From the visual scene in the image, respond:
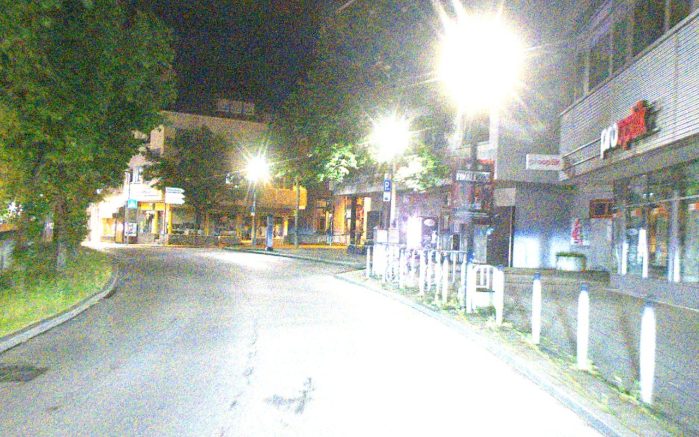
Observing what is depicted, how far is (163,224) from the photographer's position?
71418mm

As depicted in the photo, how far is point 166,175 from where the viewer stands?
2507 inches

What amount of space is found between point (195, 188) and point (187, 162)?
5.85m

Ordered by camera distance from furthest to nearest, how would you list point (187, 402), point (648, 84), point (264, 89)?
point (264, 89)
point (648, 84)
point (187, 402)

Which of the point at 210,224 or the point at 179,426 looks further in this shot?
the point at 210,224

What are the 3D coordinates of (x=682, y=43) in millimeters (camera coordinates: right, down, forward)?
(5786, -2897, 15034)

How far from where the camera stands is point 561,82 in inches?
1370

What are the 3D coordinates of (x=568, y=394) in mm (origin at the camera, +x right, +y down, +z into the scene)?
(2036, 1563, 8095)

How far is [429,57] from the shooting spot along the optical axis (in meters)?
33.3

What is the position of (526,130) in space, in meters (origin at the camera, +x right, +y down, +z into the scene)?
(6.93, -3.30, 34.24)

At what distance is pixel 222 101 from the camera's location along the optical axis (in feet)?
231

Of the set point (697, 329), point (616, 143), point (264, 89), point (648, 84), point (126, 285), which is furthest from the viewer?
point (264, 89)

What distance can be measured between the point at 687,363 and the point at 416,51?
2437cm

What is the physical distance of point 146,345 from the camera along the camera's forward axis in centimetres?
1162

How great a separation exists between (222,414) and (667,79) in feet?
37.7

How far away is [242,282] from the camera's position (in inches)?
967

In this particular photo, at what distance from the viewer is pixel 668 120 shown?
15.6m

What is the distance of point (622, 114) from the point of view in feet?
62.1

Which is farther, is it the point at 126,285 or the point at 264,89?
the point at 264,89

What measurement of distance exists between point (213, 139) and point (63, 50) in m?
53.1

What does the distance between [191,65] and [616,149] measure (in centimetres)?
5783

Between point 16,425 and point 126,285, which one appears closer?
point 16,425

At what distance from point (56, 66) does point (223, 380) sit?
934 centimetres
